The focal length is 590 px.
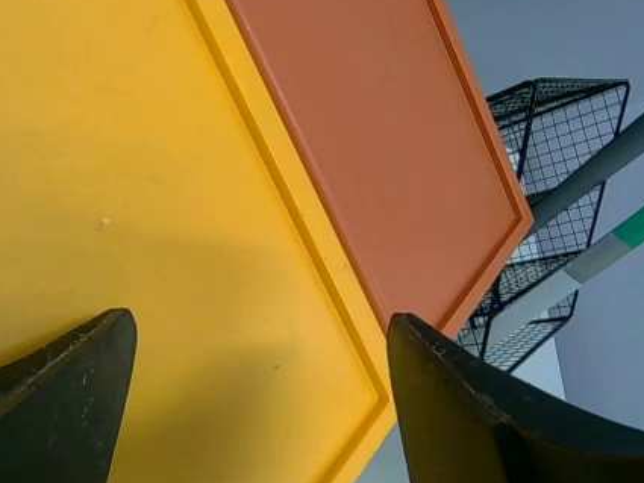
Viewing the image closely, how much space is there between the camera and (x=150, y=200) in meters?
0.16

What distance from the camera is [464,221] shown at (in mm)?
287

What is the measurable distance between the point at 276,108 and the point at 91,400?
0.12 meters

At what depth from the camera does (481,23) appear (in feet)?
2.50

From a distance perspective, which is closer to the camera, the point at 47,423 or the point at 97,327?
the point at 47,423

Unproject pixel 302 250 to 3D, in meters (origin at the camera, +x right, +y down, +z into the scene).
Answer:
(-0.007, 0.003, 0.199)

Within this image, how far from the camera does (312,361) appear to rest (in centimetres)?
19.2

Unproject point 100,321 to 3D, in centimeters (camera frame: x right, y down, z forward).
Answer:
(-5.0, 1.8, 13.1)

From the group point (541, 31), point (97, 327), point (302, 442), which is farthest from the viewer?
point (541, 31)

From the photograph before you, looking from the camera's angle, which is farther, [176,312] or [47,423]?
[176,312]

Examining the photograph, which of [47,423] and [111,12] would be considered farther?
[111,12]

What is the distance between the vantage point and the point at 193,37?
0.18 metres

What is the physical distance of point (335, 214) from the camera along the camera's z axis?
214 millimetres

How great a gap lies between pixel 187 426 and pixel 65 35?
0.347ft

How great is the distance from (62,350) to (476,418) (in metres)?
0.07

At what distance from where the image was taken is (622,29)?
72.9cm

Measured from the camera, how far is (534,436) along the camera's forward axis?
0.227 ft

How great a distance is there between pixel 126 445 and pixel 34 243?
53 mm

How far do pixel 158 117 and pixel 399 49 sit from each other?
0.15 meters

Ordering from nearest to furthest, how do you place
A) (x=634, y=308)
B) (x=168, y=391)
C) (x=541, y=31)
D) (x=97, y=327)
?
(x=97, y=327) < (x=168, y=391) < (x=541, y=31) < (x=634, y=308)

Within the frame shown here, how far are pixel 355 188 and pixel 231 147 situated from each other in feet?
0.20

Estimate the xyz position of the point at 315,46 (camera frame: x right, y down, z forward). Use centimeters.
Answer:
(-0.3, -7.4, 22.6)

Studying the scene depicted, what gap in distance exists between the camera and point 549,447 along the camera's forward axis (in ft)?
0.21
